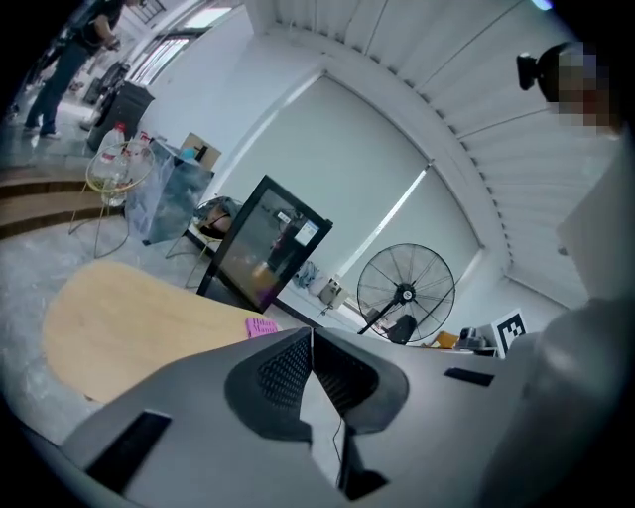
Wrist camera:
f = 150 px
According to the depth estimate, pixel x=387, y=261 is 1.14 meters from the camera.
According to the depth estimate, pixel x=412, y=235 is 1.71 meters from the camera.
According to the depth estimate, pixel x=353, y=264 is 1.80 meters from the camera.
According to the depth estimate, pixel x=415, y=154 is 1.46 meters from the camera.
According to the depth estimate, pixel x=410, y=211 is 1.64 meters from the camera.
